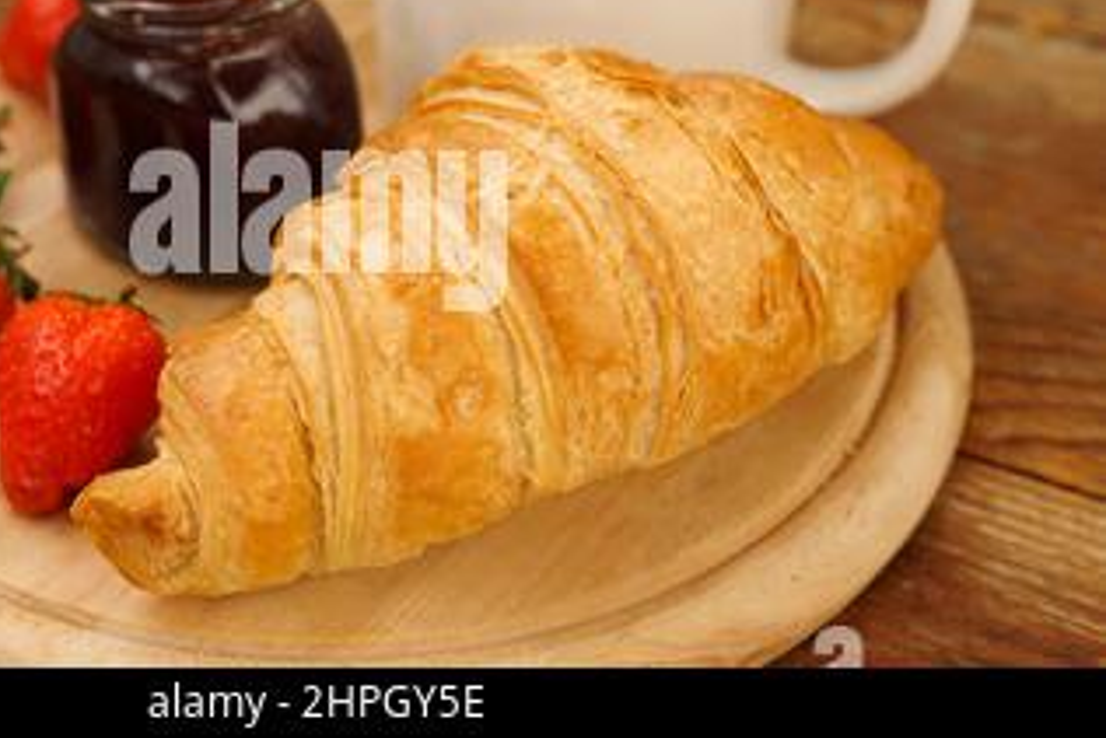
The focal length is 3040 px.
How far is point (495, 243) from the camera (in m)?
0.454
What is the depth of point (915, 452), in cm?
48.8
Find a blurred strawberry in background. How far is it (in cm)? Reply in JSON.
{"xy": [36, 33], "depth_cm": 57.7}
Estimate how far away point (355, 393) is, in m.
0.447
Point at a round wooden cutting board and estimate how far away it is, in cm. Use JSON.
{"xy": [484, 596], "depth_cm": 46.1}
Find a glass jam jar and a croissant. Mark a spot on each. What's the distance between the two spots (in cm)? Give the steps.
Glass jam jar: pixel (197, 78), depth ≈ 52.1 cm
Croissant: pixel (558, 348), depth ≈ 45.4 cm
Gap across the image ≈ 7.2 cm
Depth gap = 52.1 - 45.4 = 6.7 cm
Distance = sqrt(gap across the image^2 + depth gap^2) = sqrt(7.2^2 + 6.7^2) = 9.8 cm
